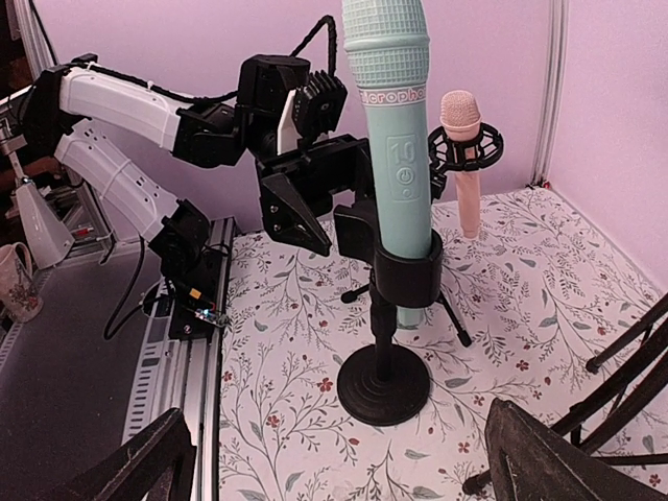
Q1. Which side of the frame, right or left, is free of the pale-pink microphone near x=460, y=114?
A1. left

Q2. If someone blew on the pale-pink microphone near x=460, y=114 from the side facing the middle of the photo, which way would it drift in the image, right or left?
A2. right

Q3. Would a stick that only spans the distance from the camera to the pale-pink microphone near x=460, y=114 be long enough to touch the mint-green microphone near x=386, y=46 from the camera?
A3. yes

